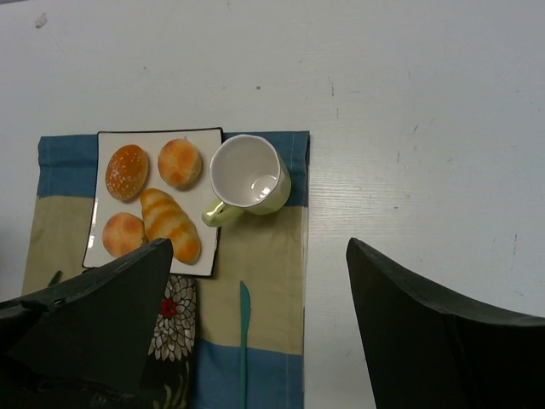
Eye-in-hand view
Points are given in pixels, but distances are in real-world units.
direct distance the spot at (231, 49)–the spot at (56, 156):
342 millimetres
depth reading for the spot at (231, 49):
524 millimetres
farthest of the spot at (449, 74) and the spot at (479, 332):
the spot at (449, 74)
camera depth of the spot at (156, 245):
131 millimetres
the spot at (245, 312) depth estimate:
451 millimetres
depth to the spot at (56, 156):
557 millimetres
